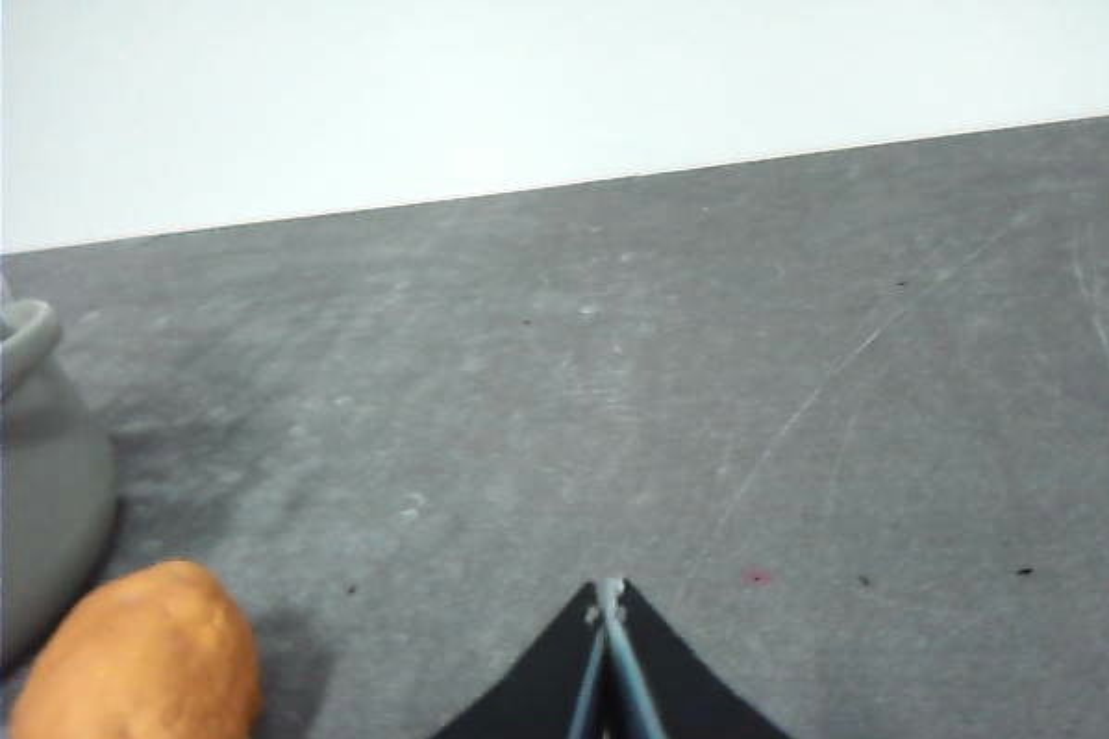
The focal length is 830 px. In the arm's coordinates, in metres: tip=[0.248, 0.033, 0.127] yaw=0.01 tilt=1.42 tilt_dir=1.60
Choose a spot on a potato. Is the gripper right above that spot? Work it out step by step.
Potato: at (136, 689)
Going straight down, the gripper lands: below the image
Gap right in the image ≈ -0.140 m
Gap up in the image ≈ 0.064 m
Image right, in the arm's axes = (cos(yaw), sin(yaw)) = (cos(0.01), sin(0.01)) = (1.000, 0.010)
Image up, in the arm's axes = (-sin(yaw), cos(yaw)) = (-0.010, 1.000)
Move = gap right × image right + gap up × image up = -0.140 × (1.000, 0.010) + 0.064 × (-0.010, 1.000) = (-0.141, 0.063) m
Target = tip + move = (0.248, 0.033) + (-0.141, 0.063) = (0.107, 0.096) m
Length of the move = √((-0.141)² + 0.063²) = 0.154 m
Lined up (within 0.02 m)? 0.154 ≥ 0.02, so no
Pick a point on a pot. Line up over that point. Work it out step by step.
Pot: at (47, 493)
Going straight down, the gripper lands: below the image
Gap right in the image ≈ -0.219 m
Gap up in the image ≈ 0.160 m
Image right, in the arm's axes = (cos(yaw), sin(yaw)) = (cos(0.01), sin(0.01)) = (1.000, 0.010)
Image up, in the arm's axes = (-sin(yaw), cos(yaw)) = (-0.010, 1.000)
Move = gap right × image right + gap up × image up = -0.219 × (1.000, 0.010) + 0.160 × (-0.010, 1.000) = (-0.221, 0.158) m
Target = tip + move = (0.248, 0.033) + (-0.221, 0.158) = (0.027, 0.191) m
Length of the move = √((-0.221)² + 0.158²) = 0.272 m
Lined up already (within 0.02 m)? 0.272 ≥ 0.02, so no
